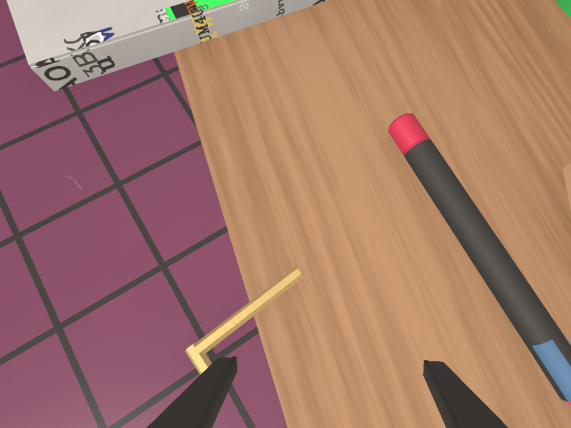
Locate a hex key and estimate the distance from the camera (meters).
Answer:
(239,319), 0.115 meters

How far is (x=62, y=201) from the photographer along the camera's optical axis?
0.442 ft

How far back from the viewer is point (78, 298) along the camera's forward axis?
12.4 centimetres

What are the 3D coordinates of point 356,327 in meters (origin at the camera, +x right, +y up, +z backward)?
(0.025, -0.040, -0.117)

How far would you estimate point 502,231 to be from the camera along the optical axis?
126 millimetres

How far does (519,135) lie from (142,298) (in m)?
0.17

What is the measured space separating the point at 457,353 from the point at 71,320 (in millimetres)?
132

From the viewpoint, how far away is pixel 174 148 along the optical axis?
0.14 m

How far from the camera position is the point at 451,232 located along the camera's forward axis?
127mm

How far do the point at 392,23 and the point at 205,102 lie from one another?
96 millimetres

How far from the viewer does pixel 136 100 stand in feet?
0.48

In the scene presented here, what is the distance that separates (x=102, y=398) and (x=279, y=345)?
0.06 metres

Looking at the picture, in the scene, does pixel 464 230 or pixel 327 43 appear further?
pixel 327 43

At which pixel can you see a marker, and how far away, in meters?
(500, 274), 0.110 meters

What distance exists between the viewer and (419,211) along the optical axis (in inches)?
5.10

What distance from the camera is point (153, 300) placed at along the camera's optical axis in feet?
0.40

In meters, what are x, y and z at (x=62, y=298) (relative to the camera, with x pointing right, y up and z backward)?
(-0.075, -0.029, -0.124)

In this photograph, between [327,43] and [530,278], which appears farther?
[327,43]
